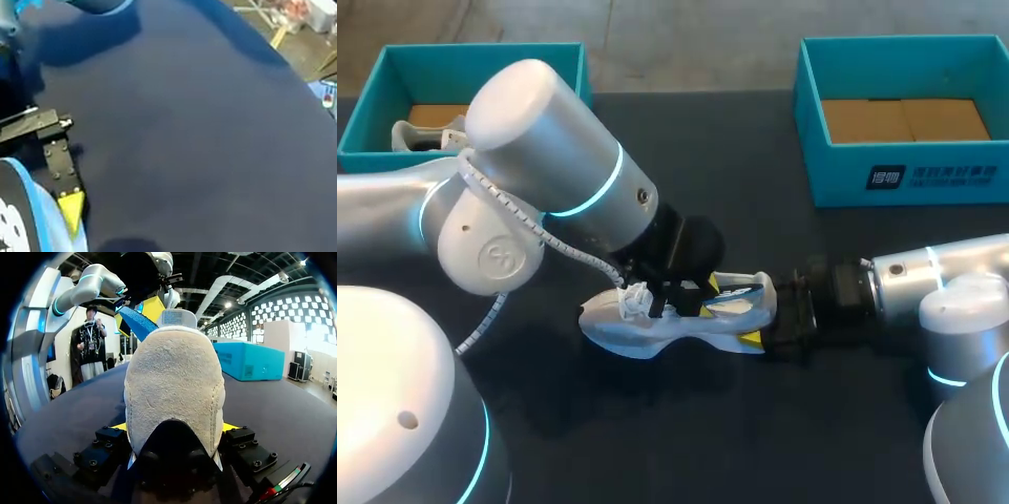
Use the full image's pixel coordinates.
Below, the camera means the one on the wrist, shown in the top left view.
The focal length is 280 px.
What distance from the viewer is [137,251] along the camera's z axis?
22.9 centimetres

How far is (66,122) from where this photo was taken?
0.216m

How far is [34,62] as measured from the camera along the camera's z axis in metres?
0.353

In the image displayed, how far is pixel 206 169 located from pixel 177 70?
0.465 ft

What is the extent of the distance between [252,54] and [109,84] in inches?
8.58

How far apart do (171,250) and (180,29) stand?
31.6 centimetres

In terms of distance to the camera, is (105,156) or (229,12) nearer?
(105,156)

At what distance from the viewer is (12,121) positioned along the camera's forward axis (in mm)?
198

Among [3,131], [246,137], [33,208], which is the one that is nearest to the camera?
[33,208]

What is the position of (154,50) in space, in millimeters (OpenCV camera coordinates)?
(-15, -105, 380)

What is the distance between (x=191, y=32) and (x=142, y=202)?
27.4 cm

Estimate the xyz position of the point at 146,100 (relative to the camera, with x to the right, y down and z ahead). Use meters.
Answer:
(-0.025, -0.030, 0.327)

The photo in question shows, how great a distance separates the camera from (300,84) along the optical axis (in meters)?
0.378

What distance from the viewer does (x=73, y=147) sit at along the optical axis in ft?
0.922

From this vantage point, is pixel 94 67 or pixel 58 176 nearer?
pixel 58 176

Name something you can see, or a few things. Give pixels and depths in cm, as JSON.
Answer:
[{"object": "blue insole", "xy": [9, 231], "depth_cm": 11.6}]

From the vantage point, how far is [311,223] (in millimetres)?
262

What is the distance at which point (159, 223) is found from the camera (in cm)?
24.6
